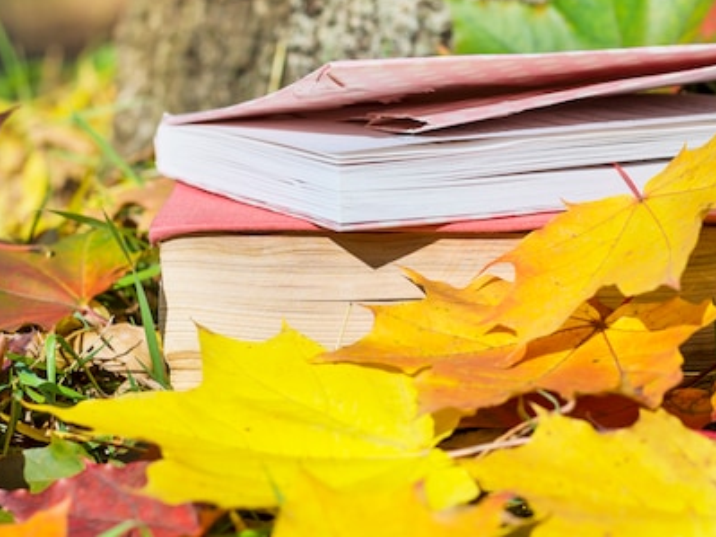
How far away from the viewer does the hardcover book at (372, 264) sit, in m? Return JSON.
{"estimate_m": 0.474}
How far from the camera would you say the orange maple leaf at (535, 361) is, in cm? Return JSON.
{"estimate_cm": 43.7}
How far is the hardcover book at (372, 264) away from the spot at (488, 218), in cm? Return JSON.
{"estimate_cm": 3.8}
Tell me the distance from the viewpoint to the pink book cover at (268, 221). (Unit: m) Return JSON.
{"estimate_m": 0.467}
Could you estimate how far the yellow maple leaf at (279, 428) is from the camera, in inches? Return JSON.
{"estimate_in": 16.1}
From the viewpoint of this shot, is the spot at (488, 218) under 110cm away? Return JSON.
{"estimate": true}
